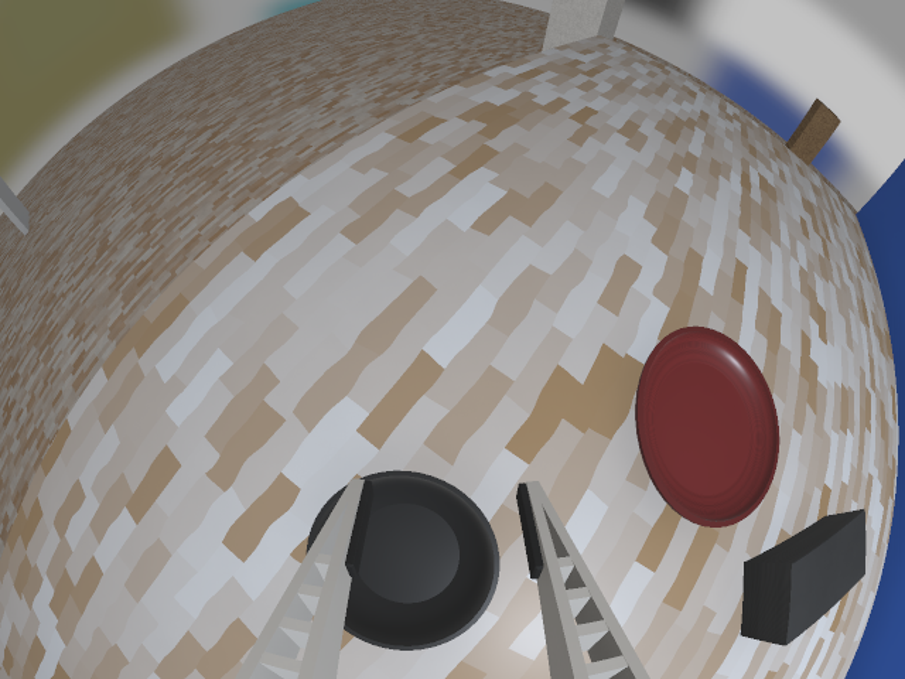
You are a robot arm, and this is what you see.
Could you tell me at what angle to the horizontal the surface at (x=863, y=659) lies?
~89 deg
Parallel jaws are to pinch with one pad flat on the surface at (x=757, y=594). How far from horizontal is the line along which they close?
~0 deg
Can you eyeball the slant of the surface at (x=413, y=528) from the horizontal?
~0 deg
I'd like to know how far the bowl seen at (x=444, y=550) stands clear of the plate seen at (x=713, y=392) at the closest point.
~4 inches
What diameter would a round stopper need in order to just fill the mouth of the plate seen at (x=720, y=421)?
~5 inches
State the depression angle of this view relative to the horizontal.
~64 deg
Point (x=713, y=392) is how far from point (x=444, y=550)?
~9 inches
